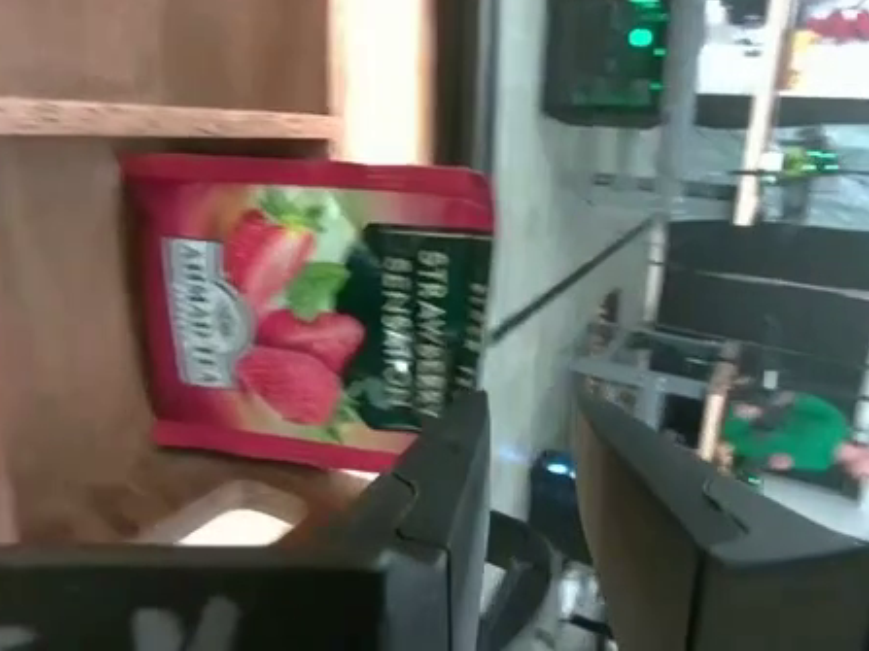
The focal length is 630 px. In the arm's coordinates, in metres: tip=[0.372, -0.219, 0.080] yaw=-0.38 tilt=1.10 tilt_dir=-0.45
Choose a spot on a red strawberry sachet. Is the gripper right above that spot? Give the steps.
Red strawberry sachet: at (315, 261)
Spot straight below the gripper: (361, 363)
Error right in the picture: about 0.001 m
Error up in the picture: about 0.020 m
Picture right, in the arm's axes = (cos(yaw), sin(yaw)) = (cos(-0.38), sin(-0.38)) = (0.929, -0.371)
Picture up, in the arm's axes = (-sin(yaw), cos(yaw)) = (0.371, 0.929)
Move = error right * picture right + error up * picture up = 0.001 * (0.929, -0.371) + 0.020 * (0.371, 0.929) = (0.008, 0.018) m
Target = tip + move = (0.372, -0.219) + (0.008, 0.018) = (0.380, -0.201) m
Length of the move = sqrt(0.008^2 + 0.018^2) = 0.01970 m
Lined up (within 0.02 m)? 0.01970 < 0.02, so yes
